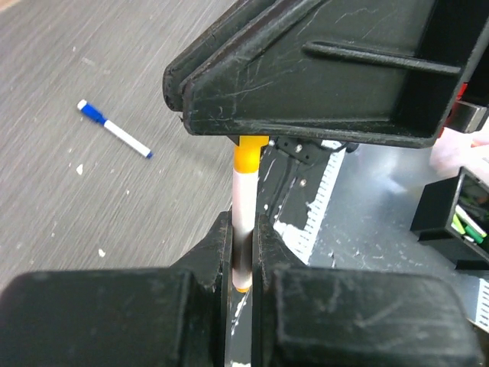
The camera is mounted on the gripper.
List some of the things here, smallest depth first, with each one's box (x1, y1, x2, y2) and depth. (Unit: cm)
- blue and white marker: [77, 99, 153, 158], 37.7 cm
- white ruler: [274, 141, 345, 265], 44.1 cm
- black plastic box: [411, 167, 489, 272], 47.6 cm
- green marker: [465, 226, 484, 244], 53.0 cm

